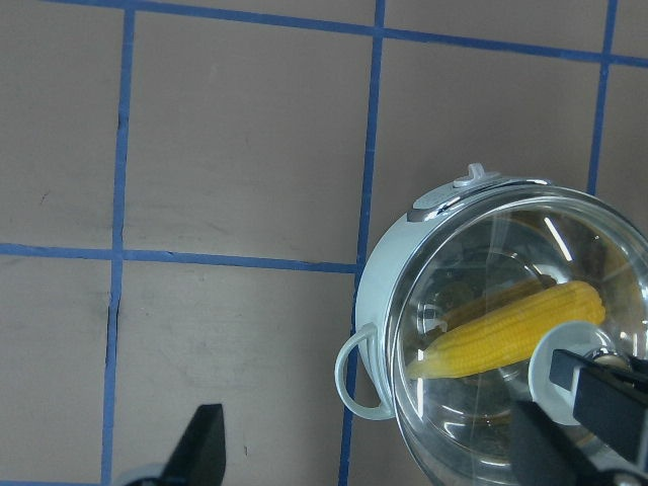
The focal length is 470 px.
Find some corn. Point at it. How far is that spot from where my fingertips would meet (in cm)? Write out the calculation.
Where the fingertips would meet: pixel (362, 412), depth ≈ 16.0 cm
Corn: pixel (502, 338), depth ≈ 39.8 cm
Ahead = object depth - fingertip depth = 39.8 - 16.0 = 23.8 cm
Right of the fingertips ≈ 13.6 cm
Down from the fingertips ≈ 2.4 cm
Straight-line distance = sqrt(ahead^2 + right^2 + down^2) = sqrt(23.8^2 + 13.6^2 + 2.4^2) = 27.5 cm
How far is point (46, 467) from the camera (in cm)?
45.9
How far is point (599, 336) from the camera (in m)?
0.306
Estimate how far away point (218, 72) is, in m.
0.452
